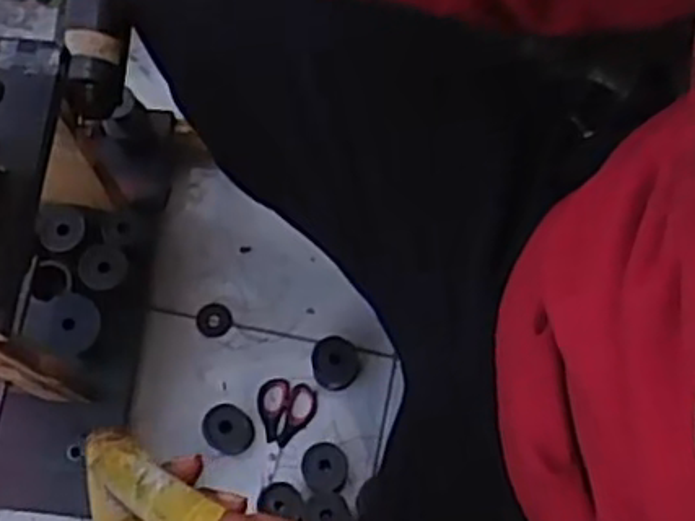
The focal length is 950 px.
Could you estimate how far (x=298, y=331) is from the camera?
961 millimetres

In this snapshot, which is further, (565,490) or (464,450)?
(464,450)

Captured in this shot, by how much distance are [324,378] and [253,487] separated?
12.7 cm

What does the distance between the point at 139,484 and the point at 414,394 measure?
0.192m

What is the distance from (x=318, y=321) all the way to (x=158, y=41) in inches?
13.44

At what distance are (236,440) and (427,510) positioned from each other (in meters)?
0.389

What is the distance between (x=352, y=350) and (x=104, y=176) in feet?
0.958

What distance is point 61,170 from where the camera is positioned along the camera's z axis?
2.778 ft

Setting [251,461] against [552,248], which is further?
[251,461]

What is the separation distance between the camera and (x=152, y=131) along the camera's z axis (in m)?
0.944

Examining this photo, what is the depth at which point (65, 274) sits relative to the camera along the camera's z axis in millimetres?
856

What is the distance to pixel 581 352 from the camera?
0.479m

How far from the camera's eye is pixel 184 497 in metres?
0.466

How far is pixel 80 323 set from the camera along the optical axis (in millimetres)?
830

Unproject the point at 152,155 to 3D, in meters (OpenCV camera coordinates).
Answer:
(-0.194, -0.104, 0.937)

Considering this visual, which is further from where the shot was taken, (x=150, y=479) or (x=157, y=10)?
(x=157, y=10)

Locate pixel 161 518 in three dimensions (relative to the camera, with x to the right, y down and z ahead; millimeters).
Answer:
(-91, 126, 461)

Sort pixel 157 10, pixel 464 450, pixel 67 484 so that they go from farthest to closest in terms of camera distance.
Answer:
pixel 67 484 > pixel 157 10 > pixel 464 450

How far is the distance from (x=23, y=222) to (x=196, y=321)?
1.280 ft

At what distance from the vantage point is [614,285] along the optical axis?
1.503 ft

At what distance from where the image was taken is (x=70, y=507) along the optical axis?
2.816 ft

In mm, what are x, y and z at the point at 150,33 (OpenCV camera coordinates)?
(-154, -178, 739)

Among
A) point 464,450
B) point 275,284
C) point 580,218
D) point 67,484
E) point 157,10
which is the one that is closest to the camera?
point 580,218
